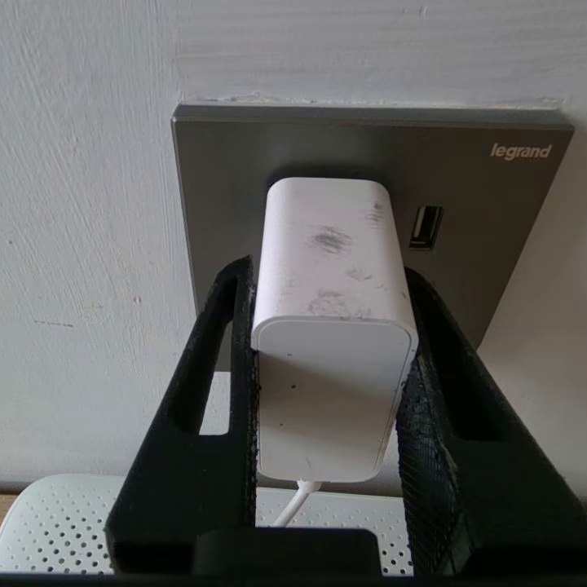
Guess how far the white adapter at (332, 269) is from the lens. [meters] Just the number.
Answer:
0.102
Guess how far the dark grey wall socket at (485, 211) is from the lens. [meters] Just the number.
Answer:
0.125
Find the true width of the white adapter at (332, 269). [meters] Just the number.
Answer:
0.029
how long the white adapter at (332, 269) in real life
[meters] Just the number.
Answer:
0.070
